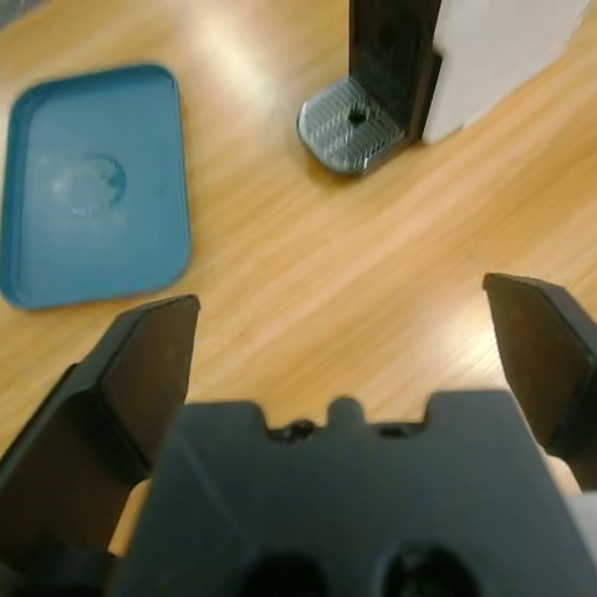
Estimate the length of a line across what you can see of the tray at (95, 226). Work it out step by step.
Actual size ≈ 16.9 cm
Opposite edges: (4, 193), (184, 178)
Size in pixels = sqrt((184 - 4)^2 + (193 - 178)^2) = 181 px
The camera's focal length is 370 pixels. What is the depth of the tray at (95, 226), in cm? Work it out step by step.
Distance = focal length * actual size / size in pixels = 370 * 16.9 / 181 = 34.5 cm
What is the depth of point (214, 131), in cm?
36.1
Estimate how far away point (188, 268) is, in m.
0.331
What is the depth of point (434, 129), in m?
0.326
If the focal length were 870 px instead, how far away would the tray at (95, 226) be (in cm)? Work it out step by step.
Distance = focal length * actual size / size in pixels = 870 * 16.9 / 181 = 81.2 cm
